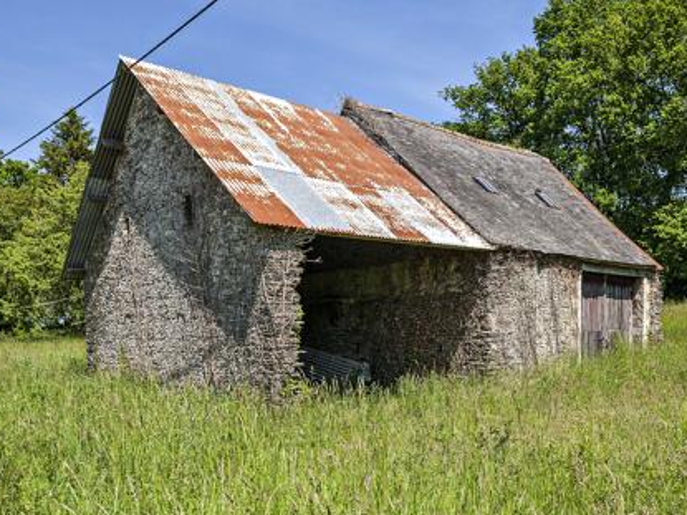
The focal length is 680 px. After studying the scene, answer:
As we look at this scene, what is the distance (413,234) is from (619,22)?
23.2 m

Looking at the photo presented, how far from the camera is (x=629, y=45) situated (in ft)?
94.0

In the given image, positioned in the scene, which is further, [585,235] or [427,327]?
[585,235]

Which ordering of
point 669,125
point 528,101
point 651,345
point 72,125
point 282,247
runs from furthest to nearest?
point 72,125 → point 528,101 → point 669,125 → point 651,345 → point 282,247

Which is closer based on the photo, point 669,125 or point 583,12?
point 669,125

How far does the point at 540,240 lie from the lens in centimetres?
1338

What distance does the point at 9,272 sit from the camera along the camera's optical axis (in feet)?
100

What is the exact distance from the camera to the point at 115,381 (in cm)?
1066

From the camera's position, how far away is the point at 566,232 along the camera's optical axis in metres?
15.1

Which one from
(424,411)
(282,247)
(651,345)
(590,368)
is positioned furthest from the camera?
(651,345)

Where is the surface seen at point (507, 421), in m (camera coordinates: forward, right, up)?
(6.53, 1.61, -1.60)

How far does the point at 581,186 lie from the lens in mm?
29246

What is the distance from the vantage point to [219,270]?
1030 centimetres

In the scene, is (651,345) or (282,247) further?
(651,345)

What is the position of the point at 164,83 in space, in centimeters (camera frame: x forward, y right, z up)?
(1245, -321, 314)

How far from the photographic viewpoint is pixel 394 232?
10.6 meters

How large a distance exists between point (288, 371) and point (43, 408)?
9.69 feet

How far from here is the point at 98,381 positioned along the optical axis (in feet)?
35.2

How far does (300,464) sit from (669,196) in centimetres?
2746

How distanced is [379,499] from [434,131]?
14.9 m

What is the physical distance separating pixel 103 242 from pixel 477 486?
1118cm

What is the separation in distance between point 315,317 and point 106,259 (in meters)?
4.79

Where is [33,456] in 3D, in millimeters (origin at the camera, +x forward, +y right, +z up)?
(5670, -2481, -1599)
